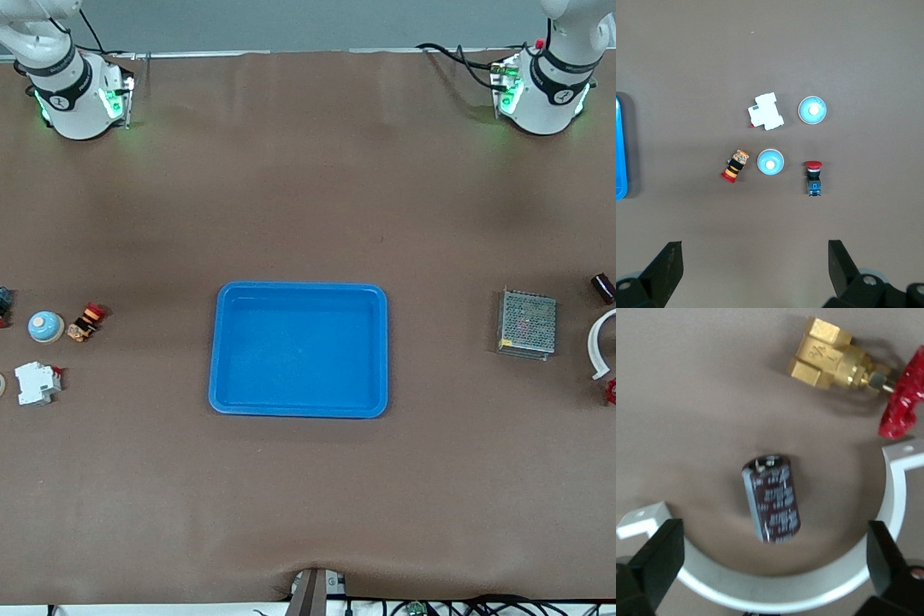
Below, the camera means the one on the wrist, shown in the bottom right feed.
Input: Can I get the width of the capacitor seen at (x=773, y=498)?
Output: roughly 2.9cm
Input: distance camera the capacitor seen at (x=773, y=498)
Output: Estimated at 20.0cm.
